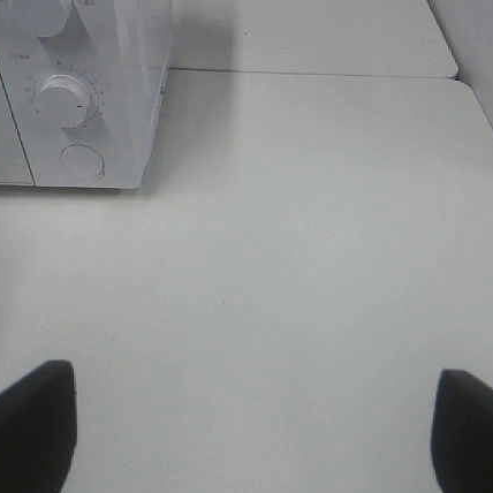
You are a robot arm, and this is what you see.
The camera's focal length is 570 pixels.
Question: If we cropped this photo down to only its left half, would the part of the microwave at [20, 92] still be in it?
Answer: yes

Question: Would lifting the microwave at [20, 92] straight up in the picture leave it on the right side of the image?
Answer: no

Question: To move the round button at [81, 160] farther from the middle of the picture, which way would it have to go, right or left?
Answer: left

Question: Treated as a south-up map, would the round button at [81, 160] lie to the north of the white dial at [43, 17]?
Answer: yes

